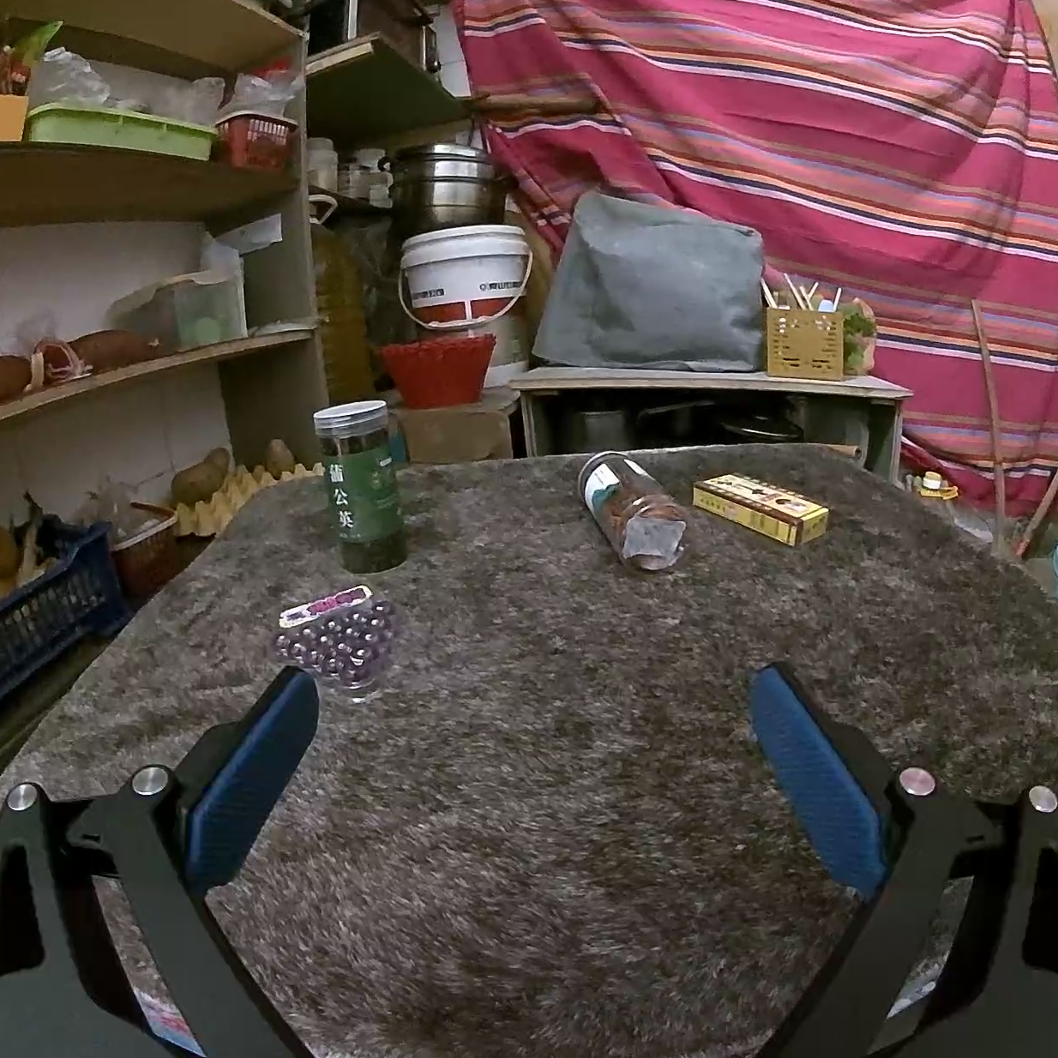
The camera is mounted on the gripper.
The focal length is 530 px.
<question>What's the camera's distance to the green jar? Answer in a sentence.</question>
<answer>The camera is 37.1 cm from the green jar.</answer>
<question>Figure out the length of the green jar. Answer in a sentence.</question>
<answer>I'd put the green jar at 13.3 cm.</answer>
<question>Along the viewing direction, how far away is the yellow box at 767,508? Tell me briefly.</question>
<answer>Roughly 40.0 cm from the viewpoint.</answer>
